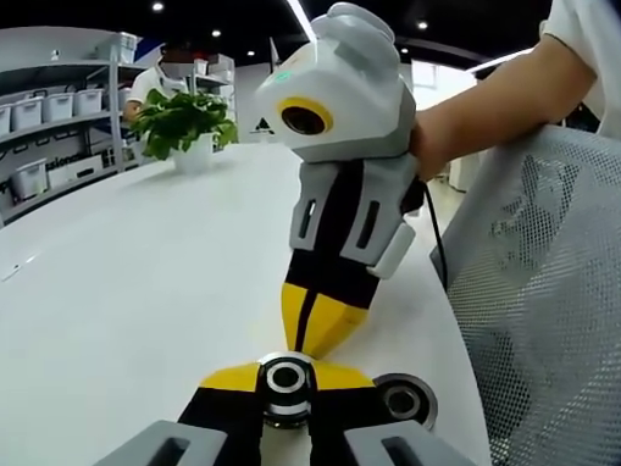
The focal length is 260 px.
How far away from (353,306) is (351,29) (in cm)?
13.4

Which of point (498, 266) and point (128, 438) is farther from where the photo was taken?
point (498, 266)

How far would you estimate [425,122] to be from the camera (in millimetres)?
168

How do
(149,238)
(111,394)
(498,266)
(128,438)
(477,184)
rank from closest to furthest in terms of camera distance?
(128,438) → (111,394) → (498,266) → (477,184) → (149,238)

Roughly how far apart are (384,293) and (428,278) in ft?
0.18

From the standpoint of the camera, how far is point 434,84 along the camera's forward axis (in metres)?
4.56

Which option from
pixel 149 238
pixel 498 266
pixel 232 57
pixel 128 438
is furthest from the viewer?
pixel 232 57

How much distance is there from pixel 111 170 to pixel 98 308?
2446 mm

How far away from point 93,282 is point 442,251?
1.236 feet

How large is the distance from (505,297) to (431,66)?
6.25m

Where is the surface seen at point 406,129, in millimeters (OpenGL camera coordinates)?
(50, 53, -119)

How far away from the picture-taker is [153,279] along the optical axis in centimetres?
21.8

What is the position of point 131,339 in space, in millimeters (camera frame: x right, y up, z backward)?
(-132, -78, -144)

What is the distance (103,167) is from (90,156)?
0.954 ft

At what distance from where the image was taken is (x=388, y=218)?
12.5 centimetres

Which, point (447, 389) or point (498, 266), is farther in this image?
point (498, 266)

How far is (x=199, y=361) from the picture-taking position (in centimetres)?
13.8

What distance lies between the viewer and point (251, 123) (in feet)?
16.23

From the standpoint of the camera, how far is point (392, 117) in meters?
0.11

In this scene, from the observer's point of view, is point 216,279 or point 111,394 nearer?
point 111,394

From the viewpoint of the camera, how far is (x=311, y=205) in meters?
0.16

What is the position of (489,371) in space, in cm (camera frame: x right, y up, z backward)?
(13.6, -10.0, -13.7)

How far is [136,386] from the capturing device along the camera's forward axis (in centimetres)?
11.0
